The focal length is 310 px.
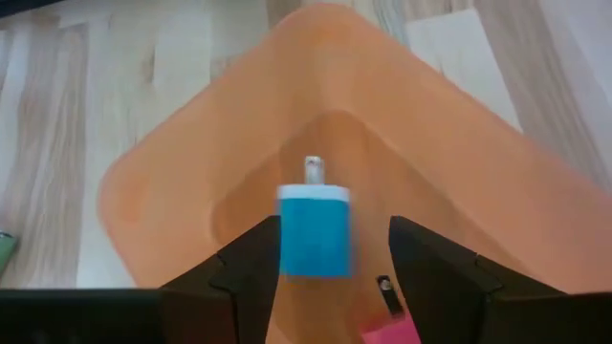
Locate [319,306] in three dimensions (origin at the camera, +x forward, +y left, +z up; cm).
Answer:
(15.5, -0.6, -6.7)

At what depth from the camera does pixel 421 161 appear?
168 mm

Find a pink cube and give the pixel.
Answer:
[392, 332]

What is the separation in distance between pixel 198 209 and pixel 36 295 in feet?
0.505

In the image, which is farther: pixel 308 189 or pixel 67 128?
pixel 67 128

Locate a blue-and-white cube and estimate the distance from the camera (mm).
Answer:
[314,229], 136 mm

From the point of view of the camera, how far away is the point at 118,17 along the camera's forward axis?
0.830 feet

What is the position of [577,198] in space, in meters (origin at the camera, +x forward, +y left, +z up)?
(0.150, -0.132, -0.012)

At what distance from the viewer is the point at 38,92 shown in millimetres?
241

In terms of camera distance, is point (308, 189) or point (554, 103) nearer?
point (308, 189)

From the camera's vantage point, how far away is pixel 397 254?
0.322ft

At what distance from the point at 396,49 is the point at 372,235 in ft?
0.389

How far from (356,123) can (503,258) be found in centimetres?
10.1

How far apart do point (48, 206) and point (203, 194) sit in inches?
4.43

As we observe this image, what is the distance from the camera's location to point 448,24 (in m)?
0.195

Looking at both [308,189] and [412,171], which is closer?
[308,189]

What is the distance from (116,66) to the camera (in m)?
0.235

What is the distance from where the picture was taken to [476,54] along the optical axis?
184mm

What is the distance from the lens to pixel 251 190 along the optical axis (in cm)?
18.1
